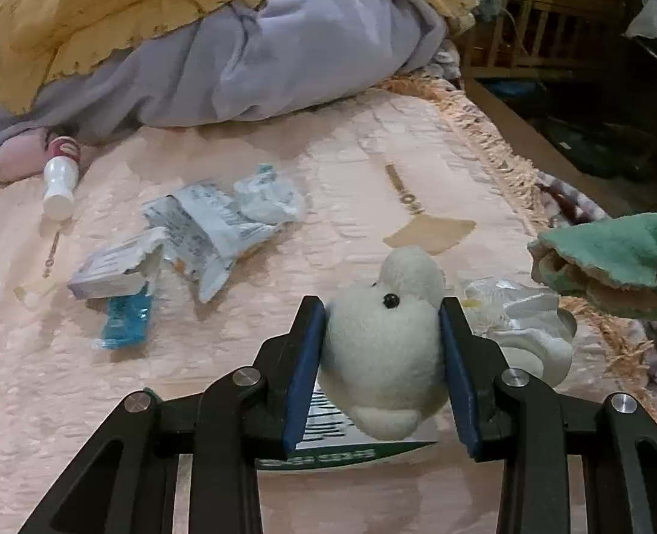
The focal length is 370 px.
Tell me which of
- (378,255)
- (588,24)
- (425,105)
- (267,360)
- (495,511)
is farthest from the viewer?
(588,24)

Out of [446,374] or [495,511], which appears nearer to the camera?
[446,374]

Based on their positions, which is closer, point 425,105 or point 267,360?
point 267,360

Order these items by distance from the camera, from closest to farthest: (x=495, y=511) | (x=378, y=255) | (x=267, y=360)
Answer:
(x=267, y=360), (x=495, y=511), (x=378, y=255)

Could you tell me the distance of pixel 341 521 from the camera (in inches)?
6.57

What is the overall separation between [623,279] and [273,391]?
0.462ft

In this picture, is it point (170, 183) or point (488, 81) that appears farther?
point (488, 81)

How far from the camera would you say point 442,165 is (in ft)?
1.063

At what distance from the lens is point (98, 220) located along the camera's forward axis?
32.9 centimetres

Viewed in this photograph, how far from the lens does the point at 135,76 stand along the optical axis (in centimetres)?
33.6

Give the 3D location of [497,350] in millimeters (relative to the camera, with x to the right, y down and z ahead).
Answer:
(42, 22, 86)

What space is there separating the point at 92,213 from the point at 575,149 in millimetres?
1311

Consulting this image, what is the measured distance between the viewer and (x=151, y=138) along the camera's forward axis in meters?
0.384

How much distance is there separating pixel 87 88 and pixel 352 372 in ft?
1.485

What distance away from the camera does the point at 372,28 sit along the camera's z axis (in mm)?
325

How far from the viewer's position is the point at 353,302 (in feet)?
0.368

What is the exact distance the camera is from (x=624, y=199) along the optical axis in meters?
0.913

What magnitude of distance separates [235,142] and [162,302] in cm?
19.8

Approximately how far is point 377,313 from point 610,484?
7.7 cm

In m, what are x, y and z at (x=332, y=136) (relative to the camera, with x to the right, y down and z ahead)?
(0.002, -0.132, 0.363)

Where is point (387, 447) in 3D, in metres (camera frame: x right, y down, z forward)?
(0.025, 0.086, 0.161)

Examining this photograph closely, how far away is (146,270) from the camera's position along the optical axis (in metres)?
0.243

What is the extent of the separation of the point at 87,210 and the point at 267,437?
369 mm
